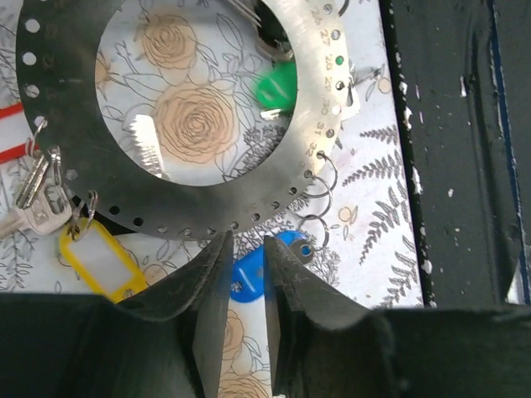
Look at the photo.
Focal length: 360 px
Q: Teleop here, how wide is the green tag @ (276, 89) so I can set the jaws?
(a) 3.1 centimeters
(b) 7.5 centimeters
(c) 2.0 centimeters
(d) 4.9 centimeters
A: c
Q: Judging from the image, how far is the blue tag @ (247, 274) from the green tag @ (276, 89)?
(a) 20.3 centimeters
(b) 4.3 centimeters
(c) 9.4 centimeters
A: c
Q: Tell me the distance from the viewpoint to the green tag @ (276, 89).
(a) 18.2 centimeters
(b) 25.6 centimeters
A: a
